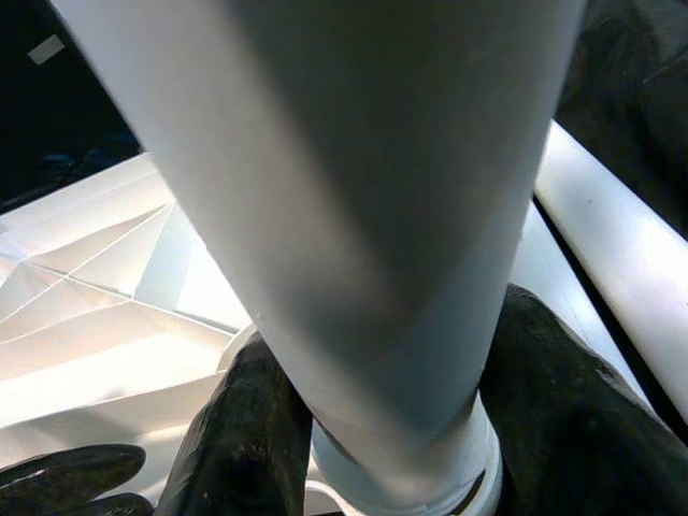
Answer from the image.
How far away does the spot at pixel column 310, row 181 sit from the point where this was shot?
[1] 1.1 inches
[2] 1.8 inches
[3] 2.9 inches
Answer: 2
what depth is the spot at pixel column 471, row 359 at
[1] 2.6 inches
[2] 0.8 inches
[3] 4.7 inches
[4] 1.4 inches
Answer: 1
Can you tell how far the spot at pixel column 561, row 245 is from the camera?
[1] 5.8 inches
[2] 8.5 inches
Answer: 2
How far is the spot at pixel column 38, row 476 from where the picture was taken?
[1] 1.5 inches
[2] 6.6 inches
[3] 3.1 inches
[4] 0.7 inches
Answer: 2
From where the camera sits, does the spot at pixel column 430, row 353 lie nearer than the spot at pixel column 398, row 57?
[1] No
[2] Yes
Answer: 1
camera to the spot at pixel column 267, row 190 distance pls
[1] 1.8 inches
[2] 1.1 inches
Answer: 1
